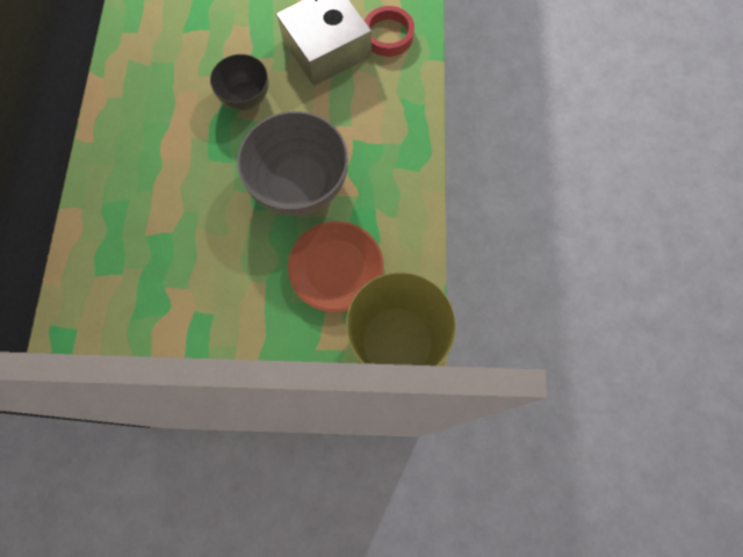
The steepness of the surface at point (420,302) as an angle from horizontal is 78 deg.
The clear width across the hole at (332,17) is 38 millimetres.
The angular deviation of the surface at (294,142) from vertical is 42 deg.
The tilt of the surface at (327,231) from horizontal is 28 deg.
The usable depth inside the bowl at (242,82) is 49 millimetres.
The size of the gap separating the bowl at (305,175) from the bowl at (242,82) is 65 millimetres.
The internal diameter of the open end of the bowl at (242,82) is 100 millimetres.
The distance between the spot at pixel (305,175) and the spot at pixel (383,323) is 298 millimetres.
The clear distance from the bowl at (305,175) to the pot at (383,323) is 170 millimetres.
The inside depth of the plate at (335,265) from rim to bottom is 13 millimetres.
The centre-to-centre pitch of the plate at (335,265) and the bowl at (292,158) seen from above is 177 millimetres.
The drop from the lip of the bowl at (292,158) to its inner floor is 76 millimetres.
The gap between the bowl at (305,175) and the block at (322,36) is 109 millimetres.
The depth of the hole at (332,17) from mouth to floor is 21 millimetres.
